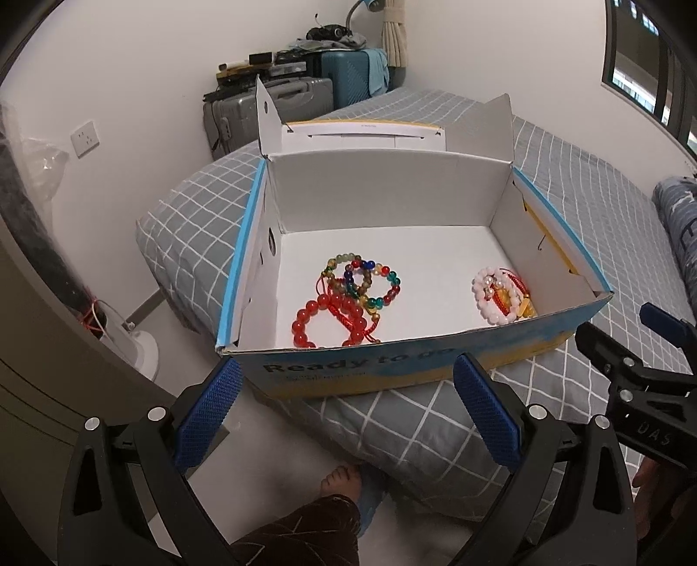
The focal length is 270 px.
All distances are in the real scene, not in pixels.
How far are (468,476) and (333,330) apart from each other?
205 millimetres

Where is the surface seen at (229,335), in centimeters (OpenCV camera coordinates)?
(-6.8, 2.9, 14.4)

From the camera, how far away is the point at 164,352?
82.5 centimetres

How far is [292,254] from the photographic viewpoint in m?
0.335

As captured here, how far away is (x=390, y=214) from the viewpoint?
0.356 meters

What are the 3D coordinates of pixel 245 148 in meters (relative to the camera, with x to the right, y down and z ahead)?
(-0.247, -0.337, 0.562)

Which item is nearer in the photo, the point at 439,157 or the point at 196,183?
the point at 439,157

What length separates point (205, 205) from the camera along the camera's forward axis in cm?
41.1

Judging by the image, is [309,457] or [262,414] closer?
[309,457]

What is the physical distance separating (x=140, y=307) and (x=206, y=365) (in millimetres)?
423

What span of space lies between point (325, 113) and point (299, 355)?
1.009 m

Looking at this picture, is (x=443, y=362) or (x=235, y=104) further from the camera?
(x=235, y=104)

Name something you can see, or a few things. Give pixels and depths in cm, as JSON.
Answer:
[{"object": "open blue-and-yellow cardboard box", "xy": [392, 366], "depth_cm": 17.8}]

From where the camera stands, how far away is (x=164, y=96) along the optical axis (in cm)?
55.6

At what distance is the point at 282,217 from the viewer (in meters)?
0.338

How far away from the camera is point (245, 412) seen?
744 millimetres

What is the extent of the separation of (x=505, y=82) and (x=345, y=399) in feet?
4.483

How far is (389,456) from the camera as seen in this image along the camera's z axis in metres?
0.223
